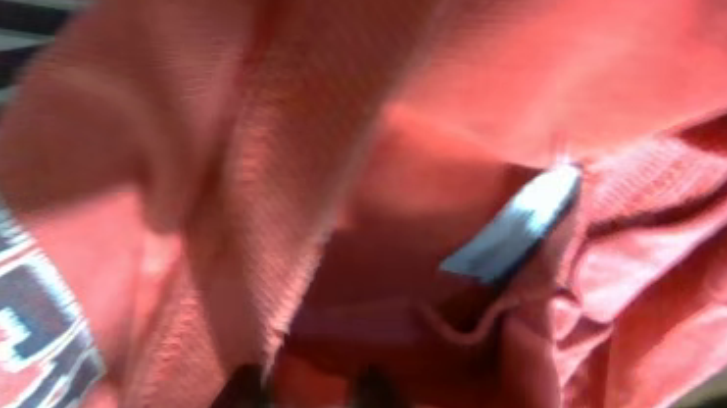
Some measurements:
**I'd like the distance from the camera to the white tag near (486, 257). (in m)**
Roughly 0.124 m.

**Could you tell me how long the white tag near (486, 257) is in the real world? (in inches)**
Roughly 1.2 in.

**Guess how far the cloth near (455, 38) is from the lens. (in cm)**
Roughly 8.0 cm.

